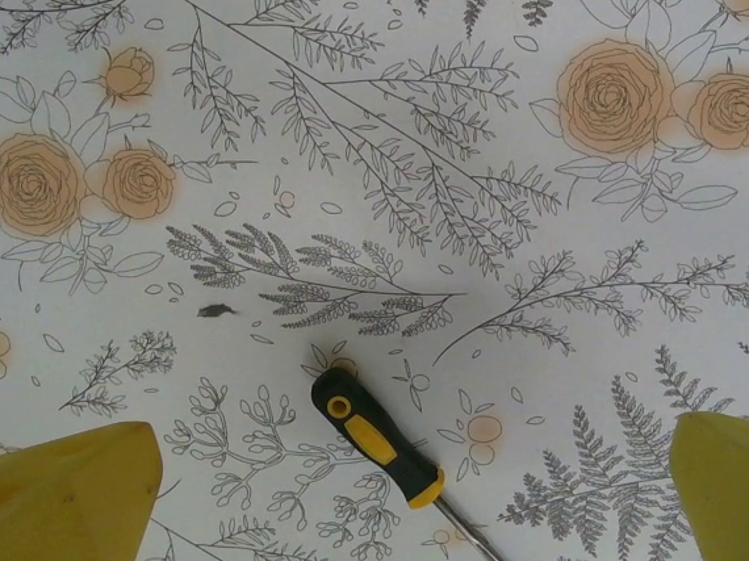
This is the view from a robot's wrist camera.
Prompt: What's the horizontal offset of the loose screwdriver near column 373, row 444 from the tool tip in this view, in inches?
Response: 0.5 inches left

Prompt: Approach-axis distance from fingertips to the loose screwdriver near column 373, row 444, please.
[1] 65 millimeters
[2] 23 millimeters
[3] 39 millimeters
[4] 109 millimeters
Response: 1

